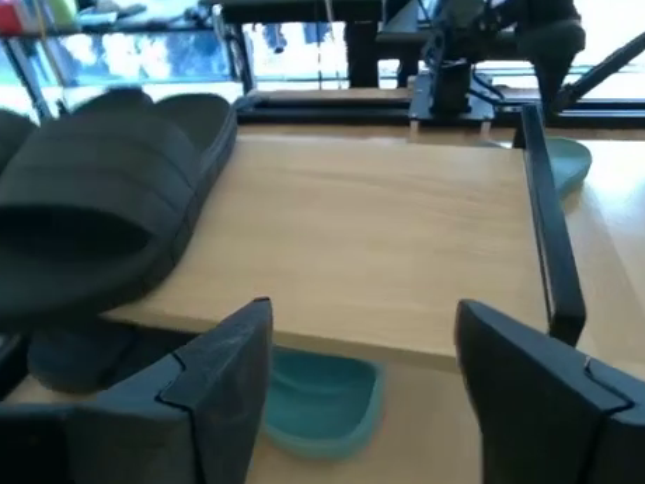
please estimate depth for the plank at pixel x=363, y=232
Report lengths in centimetres. 26.3 centimetres.
Verify: the spot at pixel x=236, y=23 has smaller depth from the camera than the spot at pixel x=215, y=62. True or false? True.
Checking: how far is the spot at pixel x=34, y=25 from my camera right now, in centimetres? 199.6 centimetres.
